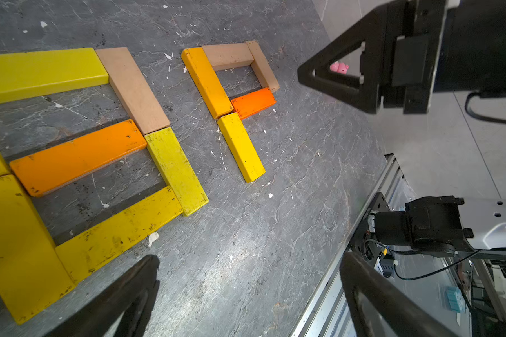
Q1. Tell the distance of the fingers tips to the orange block at column 55, row 166. I need it in metres. No need to be exact. Digits only.
A1. 0.17

Q2. What advance is still needed to bring the fingertips level with the yellow block at column 47, row 72 (metres)? No need to be exact. Digits only.
A2. 0.11

Q3. Does the yellow block at column 47, row 72 lie on the left-hand or right-hand side of the gripper?
A3. left

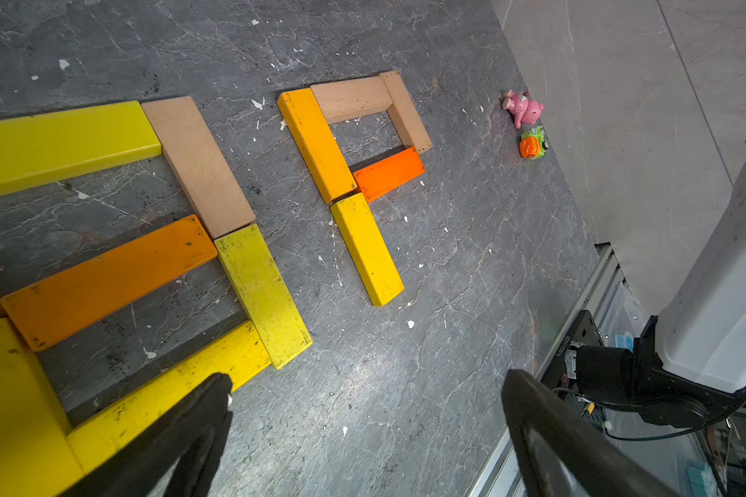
Q4. Tell the distance of the fingers tips to the orange block at column 53, row 308. I need it in metres. No need to be exact. Digits only.
A4. 0.16

Q5. What advance is still needed to bring the fingertips level with the yellow bar at column 39, row 148 (metres)? No need to be exact. Digits only.
A5. 0.09

Q6. Does the yellow bar at column 39, row 148 lie on the left-hand or right-hand side of the gripper?
A6. left

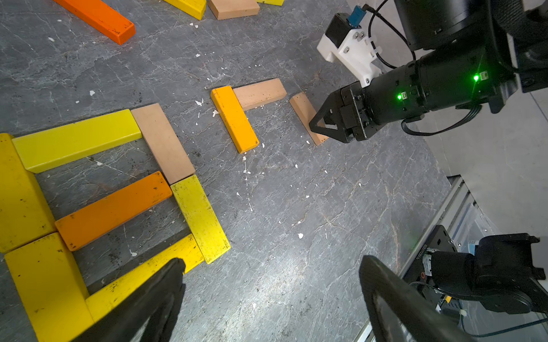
Q7. Tell the distance of the fingers tips to the orange block at column 88, row 223. I need it in metres. No need to be exact. Digits only.
A7. 0.18

Q8. What advance is still needed to bring the fingertips level with the orange-yellow block at column 225, row 100 (metres)? No need to be exact. Digits only.
A8. 0.21

Q9. Does the orange-yellow block at column 225, row 100 lie on the left-hand or right-hand side of the gripper?
A9. left

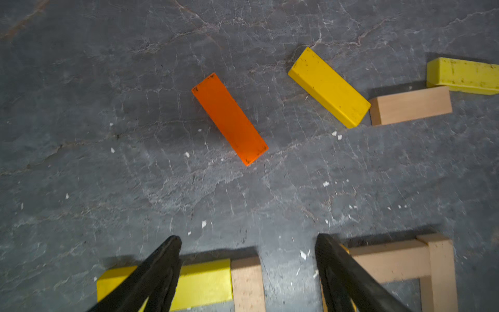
Q10. Tell the distance of the fingers tips to the yellow wooden block at column 205, row 281. I need it in metres. No need to be exact. Digits only.
A10. 0.10

Q11. What advance is still needed to bring the fingertips level with the orange block at column 212, row 94 (metres)? No need to be exact. Digits only.
A11. 0.11

Q12. Does the orange block at column 212, row 94 lie on the left-hand or right-hand side of the gripper?
A12. left

